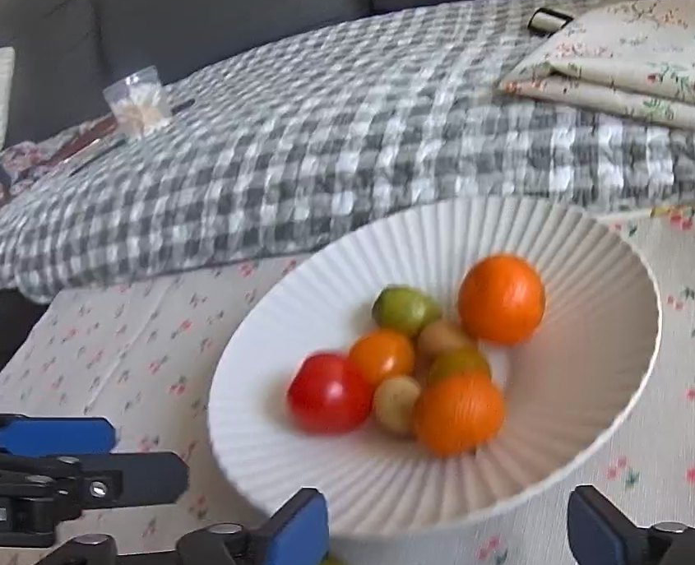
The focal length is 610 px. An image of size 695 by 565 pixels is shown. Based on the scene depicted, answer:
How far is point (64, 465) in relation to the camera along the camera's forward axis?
0.181 meters

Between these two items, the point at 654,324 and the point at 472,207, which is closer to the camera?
the point at 654,324

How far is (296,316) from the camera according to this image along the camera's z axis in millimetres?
343

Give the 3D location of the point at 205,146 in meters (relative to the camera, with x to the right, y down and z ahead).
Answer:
(-0.134, -0.126, 0.551)

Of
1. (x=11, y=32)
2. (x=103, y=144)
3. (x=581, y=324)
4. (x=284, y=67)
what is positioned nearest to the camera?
(x=581, y=324)

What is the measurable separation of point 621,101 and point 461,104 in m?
0.124

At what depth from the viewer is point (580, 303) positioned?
273 millimetres

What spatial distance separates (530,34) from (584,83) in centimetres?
23.3

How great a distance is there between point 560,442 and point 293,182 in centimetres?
31.0

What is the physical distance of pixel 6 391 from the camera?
1.642ft

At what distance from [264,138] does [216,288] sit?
135 mm

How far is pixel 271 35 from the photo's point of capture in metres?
0.940

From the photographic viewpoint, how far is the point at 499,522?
0.227 m

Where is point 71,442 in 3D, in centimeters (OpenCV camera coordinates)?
(-12.3, 6.5, 24.2)

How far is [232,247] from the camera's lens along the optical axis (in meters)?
0.479

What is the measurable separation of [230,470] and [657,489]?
17.7 cm

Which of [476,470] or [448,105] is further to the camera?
[448,105]

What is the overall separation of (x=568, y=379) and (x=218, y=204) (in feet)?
1.113

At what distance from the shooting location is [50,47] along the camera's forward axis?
117.3 cm

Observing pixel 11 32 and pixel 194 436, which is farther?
pixel 11 32

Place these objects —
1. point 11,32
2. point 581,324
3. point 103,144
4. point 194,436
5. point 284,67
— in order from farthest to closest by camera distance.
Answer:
1. point 11,32
2. point 103,144
3. point 284,67
4. point 194,436
5. point 581,324

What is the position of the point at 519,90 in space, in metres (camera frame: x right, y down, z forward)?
(0.115, -0.136, 0.403)

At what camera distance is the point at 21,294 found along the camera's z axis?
2.162ft
